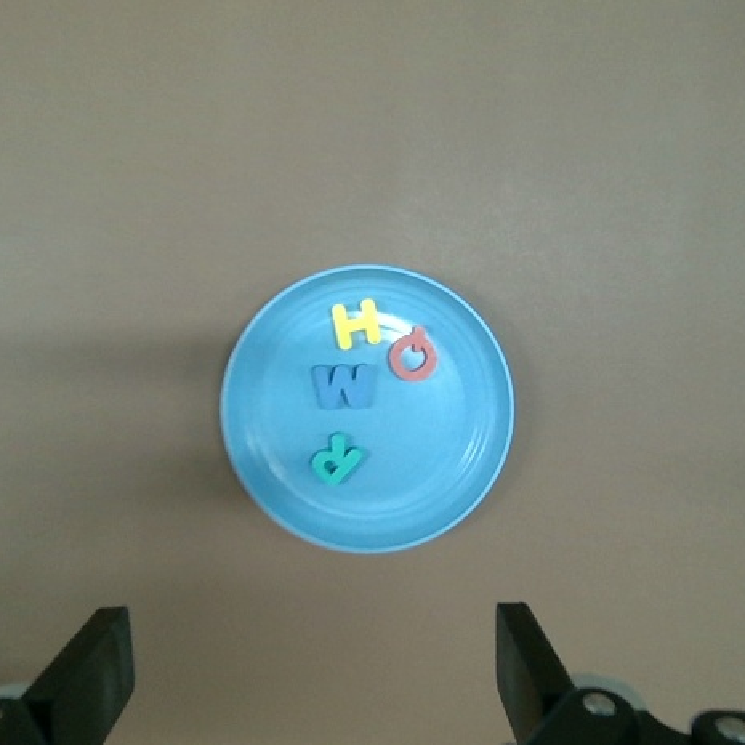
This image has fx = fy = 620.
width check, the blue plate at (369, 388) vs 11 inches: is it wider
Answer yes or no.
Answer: no
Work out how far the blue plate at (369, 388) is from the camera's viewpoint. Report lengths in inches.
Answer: The blue plate at (369, 388) appears at a camera distance of 17.2 inches.
